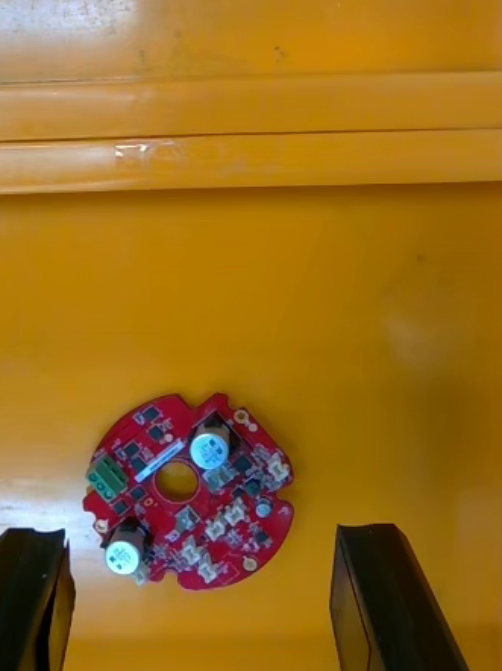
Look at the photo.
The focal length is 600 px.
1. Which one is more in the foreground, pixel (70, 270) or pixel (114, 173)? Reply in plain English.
Between pixel (70, 270) and pixel (114, 173), the one more in the foreground is pixel (114, 173).
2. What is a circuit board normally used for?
It holds electronic components and connects them together so a device can work.
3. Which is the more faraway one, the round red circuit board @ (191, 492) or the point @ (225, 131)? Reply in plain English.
Of the round red circuit board @ (191, 492) and the point @ (225, 131), the one with the larger depth is the round red circuit board.
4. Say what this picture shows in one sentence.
It shows a red circuit board lying on an orange-yellow surface, with two dark gripper fingers at the bottom of the view.
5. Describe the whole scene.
A roughly round red circuit board with a hole in it lies on a smooth orange-yellow surface. Raised ridges run across the surface near the top of the photo. Two dark gripper fingers reach in from the bottom corners.
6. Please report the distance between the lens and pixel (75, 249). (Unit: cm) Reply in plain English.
The range from the camera to pixel (75, 249) is 24 centimeters.
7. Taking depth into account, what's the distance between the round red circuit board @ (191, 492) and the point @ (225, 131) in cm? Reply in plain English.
As the crow flies, the round red circuit board @ (191, 492) to the point @ (225, 131) is 17 centimeters.
